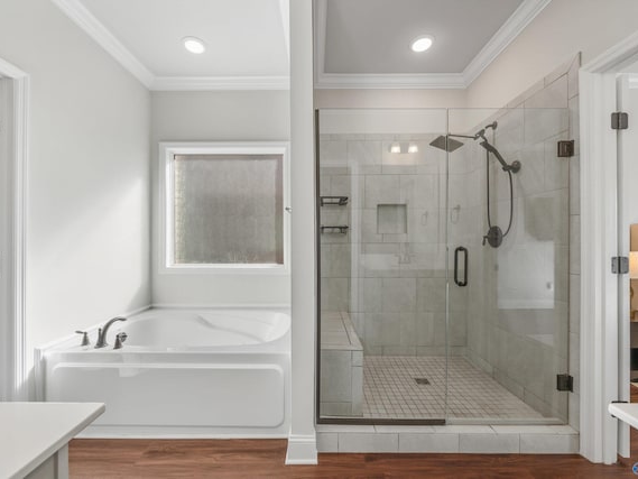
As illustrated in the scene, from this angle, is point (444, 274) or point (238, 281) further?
point (238, 281)

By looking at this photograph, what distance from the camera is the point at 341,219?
7.14 ft

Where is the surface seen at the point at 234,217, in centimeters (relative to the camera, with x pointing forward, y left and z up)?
(362, 78, 21)

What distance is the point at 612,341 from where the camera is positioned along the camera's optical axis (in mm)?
1883

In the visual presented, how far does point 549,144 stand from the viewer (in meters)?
2.14

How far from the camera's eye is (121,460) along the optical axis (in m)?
1.96

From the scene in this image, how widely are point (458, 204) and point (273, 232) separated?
183 cm

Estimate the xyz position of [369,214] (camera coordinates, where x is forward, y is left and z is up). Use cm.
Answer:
(220, -29, 14)

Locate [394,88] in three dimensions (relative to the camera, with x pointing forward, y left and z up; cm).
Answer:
(345, -67, 135)

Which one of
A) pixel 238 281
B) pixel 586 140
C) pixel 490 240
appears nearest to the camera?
pixel 586 140

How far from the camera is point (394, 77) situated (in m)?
3.40

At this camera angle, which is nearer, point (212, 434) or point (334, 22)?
point (212, 434)

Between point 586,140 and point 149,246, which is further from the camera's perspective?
point 149,246

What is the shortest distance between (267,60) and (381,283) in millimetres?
2127

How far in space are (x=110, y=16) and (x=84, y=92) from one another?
53 centimetres

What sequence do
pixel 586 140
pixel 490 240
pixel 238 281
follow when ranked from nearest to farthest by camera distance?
pixel 586 140, pixel 490 240, pixel 238 281

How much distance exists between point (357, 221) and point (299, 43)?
968 mm

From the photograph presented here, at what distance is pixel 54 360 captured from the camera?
2251 mm

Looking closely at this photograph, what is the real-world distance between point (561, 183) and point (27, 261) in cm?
297

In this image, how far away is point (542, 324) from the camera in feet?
7.24

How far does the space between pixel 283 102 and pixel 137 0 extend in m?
1.38

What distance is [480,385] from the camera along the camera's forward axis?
2.35 metres

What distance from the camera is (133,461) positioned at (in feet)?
6.40
